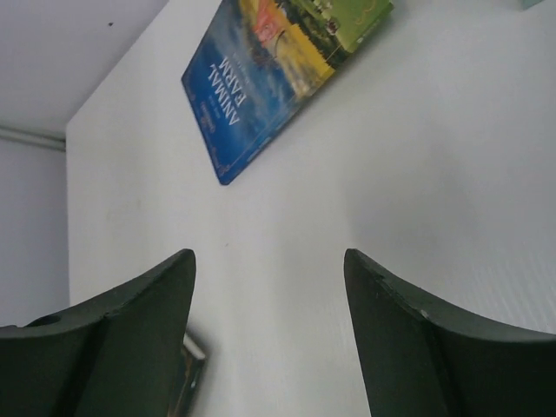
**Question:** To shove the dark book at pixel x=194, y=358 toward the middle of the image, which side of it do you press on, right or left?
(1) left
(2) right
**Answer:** (1)

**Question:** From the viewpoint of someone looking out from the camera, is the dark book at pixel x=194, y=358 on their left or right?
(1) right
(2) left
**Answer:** (2)

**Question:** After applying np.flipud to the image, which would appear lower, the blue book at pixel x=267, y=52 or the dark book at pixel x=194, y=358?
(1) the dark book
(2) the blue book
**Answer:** (2)

